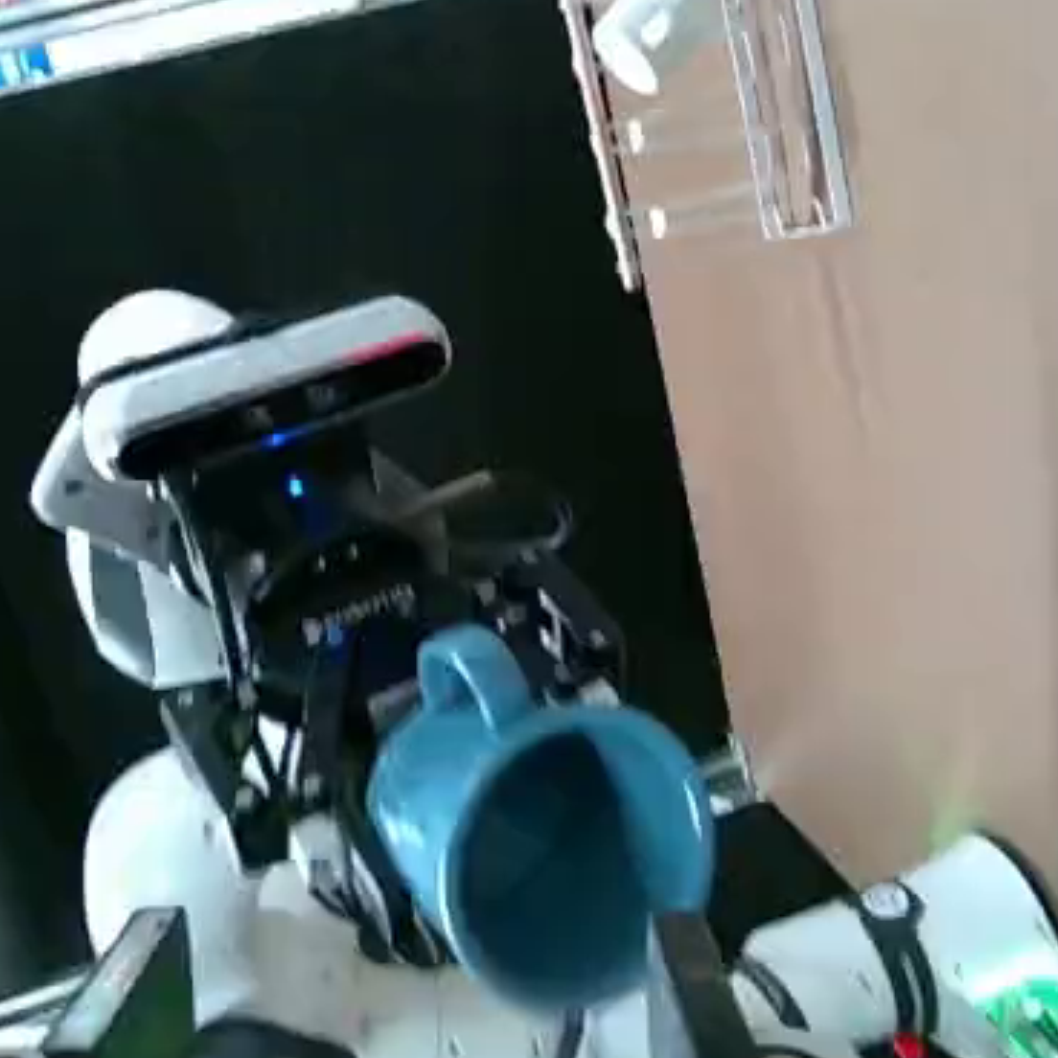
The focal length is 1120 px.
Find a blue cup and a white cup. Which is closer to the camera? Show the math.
Blue cup: pixel (501, 843), depth ≈ 24.0 cm
White cup: pixel (656, 24), depth ≈ 90.9 cm
Compare the depths: 24.0 < 90.9
Answer: blue cup
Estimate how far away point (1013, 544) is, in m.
0.811
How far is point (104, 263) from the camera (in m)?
1.397
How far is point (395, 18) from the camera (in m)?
1.400
